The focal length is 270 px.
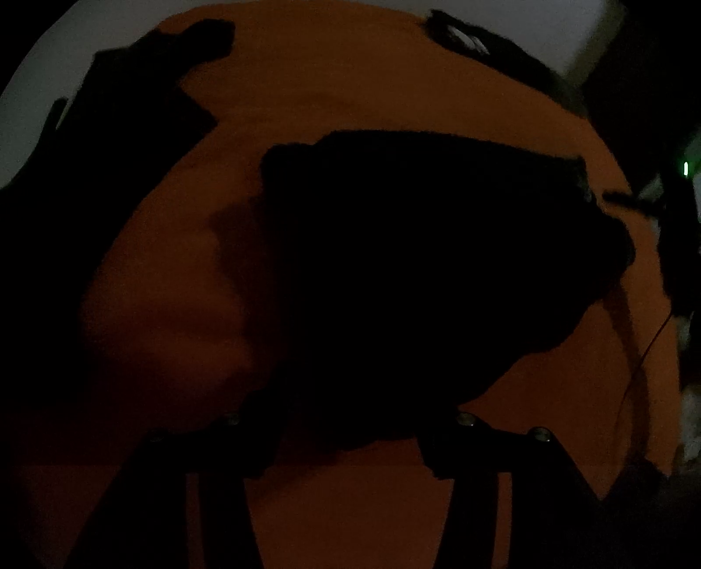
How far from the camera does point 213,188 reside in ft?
0.631

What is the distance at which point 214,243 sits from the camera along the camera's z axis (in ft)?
0.590

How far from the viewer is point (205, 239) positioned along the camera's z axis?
0.591 feet
